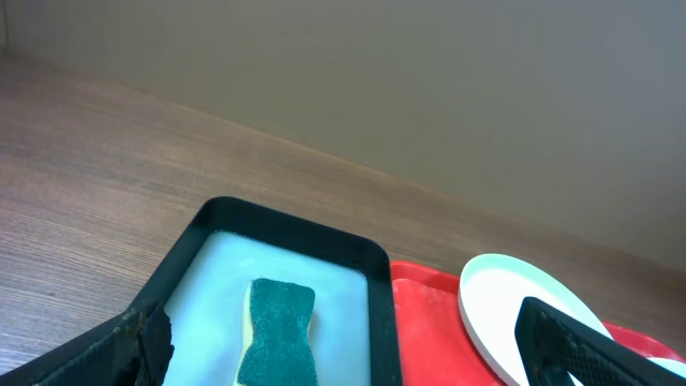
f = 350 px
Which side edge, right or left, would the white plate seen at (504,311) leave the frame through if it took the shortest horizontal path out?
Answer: right
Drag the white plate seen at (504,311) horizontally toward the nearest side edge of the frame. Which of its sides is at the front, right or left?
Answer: right
